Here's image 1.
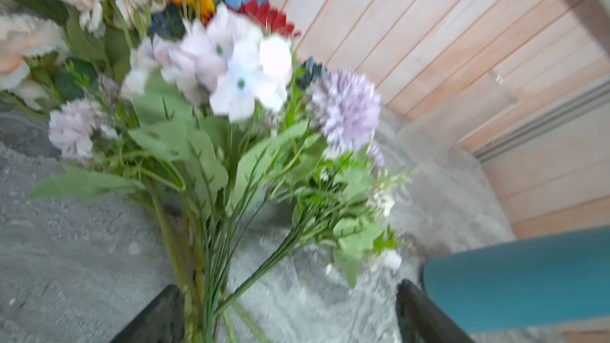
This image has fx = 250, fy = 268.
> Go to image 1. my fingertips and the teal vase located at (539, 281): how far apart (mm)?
Approximately 347 millimeters
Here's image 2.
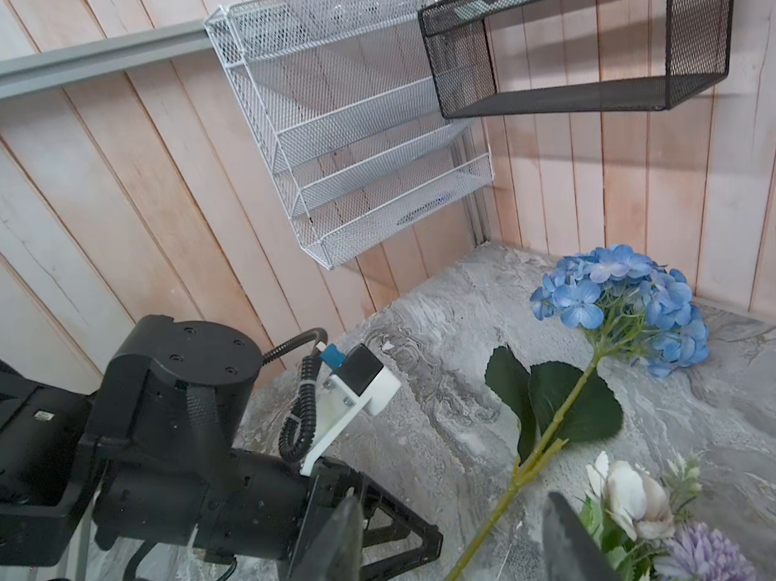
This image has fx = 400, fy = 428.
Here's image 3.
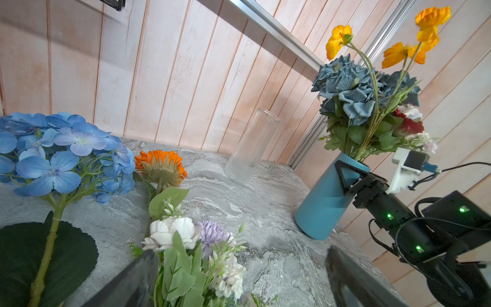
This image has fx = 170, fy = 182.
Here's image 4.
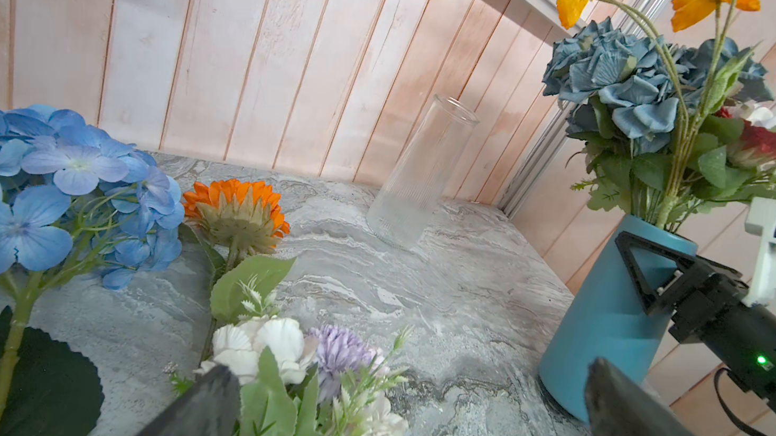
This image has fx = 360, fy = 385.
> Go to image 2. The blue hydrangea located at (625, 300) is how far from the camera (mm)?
Approximately 398 millimeters
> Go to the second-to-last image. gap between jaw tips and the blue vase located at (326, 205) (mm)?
Approximately 394 millimeters
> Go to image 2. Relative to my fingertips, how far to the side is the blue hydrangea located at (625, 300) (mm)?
179 millimeters right
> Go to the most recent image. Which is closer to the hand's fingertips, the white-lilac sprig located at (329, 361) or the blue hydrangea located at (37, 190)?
The white-lilac sprig
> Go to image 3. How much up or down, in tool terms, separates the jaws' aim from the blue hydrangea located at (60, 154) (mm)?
11 millimeters up
